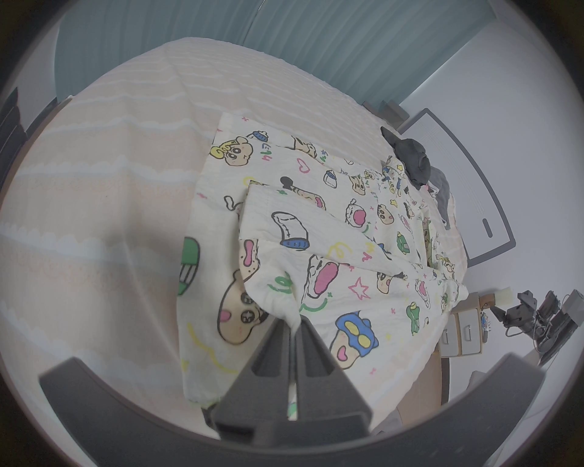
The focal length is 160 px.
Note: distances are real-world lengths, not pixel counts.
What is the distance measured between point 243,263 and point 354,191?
0.704ft

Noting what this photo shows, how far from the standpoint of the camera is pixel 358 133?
460mm

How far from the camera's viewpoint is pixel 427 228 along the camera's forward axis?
34.7 centimetres

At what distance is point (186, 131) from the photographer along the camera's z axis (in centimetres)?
13.8

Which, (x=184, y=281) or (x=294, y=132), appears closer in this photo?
(x=184, y=281)

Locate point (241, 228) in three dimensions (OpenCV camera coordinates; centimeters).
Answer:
(-3.1, -0.3, 9.4)

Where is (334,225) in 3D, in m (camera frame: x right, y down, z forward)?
(0.034, -0.006, 0.124)

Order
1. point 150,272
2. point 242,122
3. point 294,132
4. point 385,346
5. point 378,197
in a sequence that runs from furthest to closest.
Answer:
point 378,197 → point 294,132 → point 242,122 → point 385,346 → point 150,272

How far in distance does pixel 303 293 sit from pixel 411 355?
23.1 centimetres

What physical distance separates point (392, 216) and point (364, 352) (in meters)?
0.247

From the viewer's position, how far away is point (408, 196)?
14.83 inches

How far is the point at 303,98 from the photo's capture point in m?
0.373

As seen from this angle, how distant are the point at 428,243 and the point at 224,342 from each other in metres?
0.461

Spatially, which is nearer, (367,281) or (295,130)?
(367,281)

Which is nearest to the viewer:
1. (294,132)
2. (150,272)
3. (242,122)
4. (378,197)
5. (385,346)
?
(150,272)

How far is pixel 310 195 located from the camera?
17.8 centimetres

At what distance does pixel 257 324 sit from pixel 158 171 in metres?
0.150

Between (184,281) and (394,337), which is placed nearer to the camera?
(184,281)

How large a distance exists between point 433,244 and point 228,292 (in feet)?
1.655

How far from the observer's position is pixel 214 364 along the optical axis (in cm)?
7.1

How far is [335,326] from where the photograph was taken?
4.01 inches

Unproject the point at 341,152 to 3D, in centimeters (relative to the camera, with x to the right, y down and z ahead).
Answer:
(10.2, -16.7, 29.5)

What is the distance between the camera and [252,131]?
16.9cm
